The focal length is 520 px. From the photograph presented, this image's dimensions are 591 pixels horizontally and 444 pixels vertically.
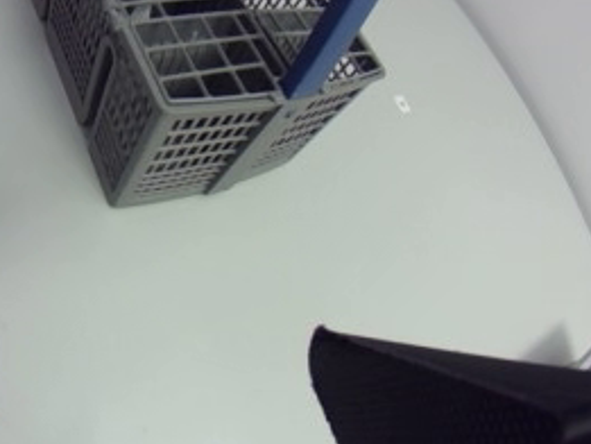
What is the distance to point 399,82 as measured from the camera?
0.507 metres

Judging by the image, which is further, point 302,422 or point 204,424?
point 302,422

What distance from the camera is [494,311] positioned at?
45.2 cm

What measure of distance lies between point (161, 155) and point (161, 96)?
0.051m

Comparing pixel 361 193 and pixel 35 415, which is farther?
pixel 361 193

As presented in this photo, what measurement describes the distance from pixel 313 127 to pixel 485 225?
253 mm

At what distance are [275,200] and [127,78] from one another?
0.523 feet

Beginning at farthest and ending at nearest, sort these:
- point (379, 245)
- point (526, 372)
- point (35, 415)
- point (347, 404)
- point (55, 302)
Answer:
point (379, 245) > point (55, 302) > point (35, 415) > point (347, 404) > point (526, 372)

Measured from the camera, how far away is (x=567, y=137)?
0.631 metres

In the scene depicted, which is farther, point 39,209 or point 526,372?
point 39,209

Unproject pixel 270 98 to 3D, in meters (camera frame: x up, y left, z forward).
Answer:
(0.058, 0.011, 0.239)

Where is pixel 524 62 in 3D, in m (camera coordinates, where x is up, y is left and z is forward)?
(0.210, -0.329, 0.643)

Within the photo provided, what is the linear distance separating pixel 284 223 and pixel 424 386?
289 millimetres

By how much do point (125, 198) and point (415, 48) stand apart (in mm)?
398

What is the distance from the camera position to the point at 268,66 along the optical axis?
253 mm

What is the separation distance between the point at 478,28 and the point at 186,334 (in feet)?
2.004

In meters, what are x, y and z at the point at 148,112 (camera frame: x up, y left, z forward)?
(0.051, 0.067, 0.229)

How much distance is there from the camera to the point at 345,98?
0.294 meters

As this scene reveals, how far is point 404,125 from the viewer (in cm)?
48.0

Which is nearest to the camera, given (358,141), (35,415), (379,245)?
(35,415)

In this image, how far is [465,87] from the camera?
575 millimetres

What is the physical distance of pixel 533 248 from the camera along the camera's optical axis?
0.524 meters

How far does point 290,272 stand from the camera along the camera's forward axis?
354 mm
